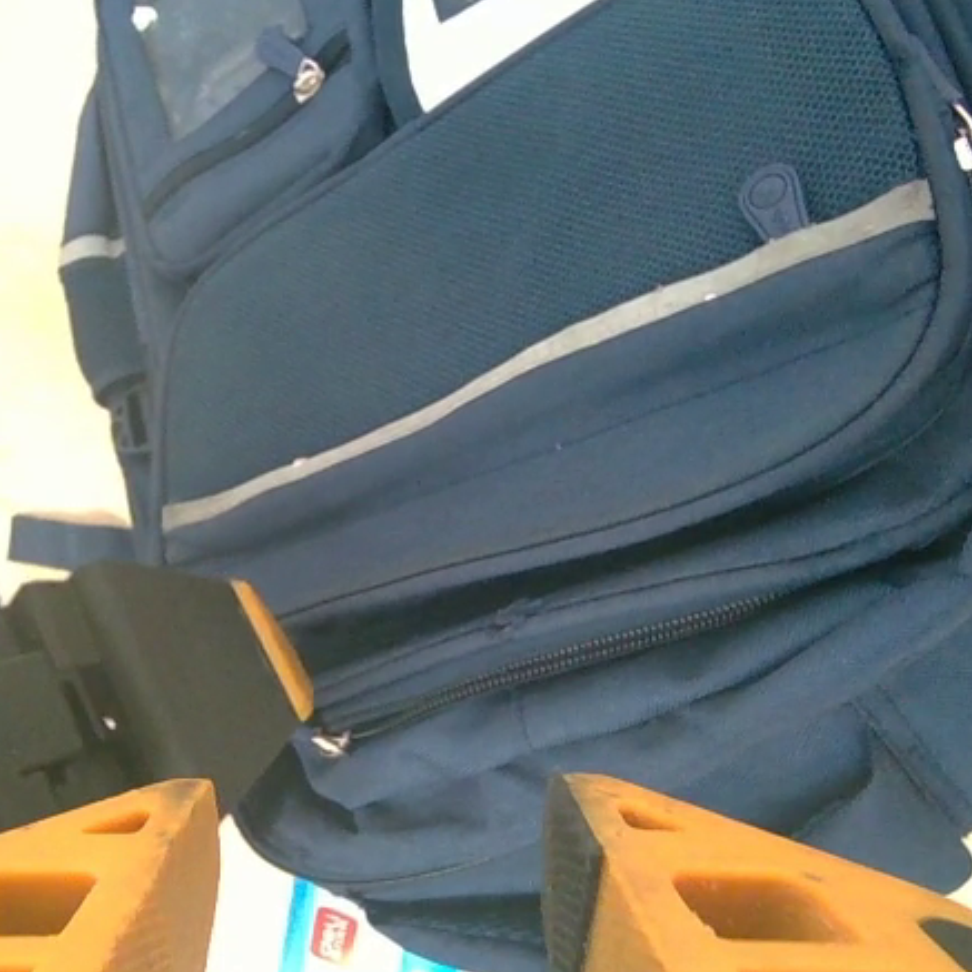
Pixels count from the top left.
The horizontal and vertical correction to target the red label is 0.8 inches to the left and 8.5 inches down.
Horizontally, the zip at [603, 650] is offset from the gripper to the right.
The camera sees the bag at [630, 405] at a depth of 8.3 inches.
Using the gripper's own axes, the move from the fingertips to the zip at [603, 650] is 1.9 inches to the right, 1.7 inches down and 3.5 inches forward.
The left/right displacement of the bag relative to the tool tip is 2.3 inches to the right.
